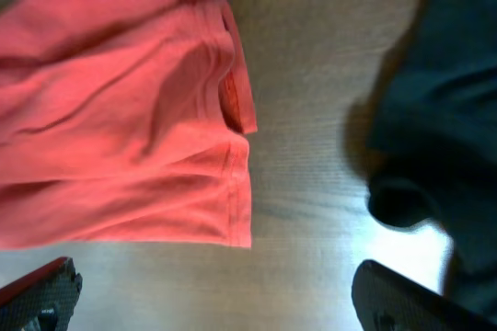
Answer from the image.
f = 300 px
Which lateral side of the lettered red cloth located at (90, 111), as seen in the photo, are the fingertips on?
Right

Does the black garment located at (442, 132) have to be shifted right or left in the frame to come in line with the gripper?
Left

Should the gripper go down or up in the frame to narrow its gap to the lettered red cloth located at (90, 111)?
Up

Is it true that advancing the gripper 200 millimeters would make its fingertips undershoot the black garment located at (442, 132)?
No

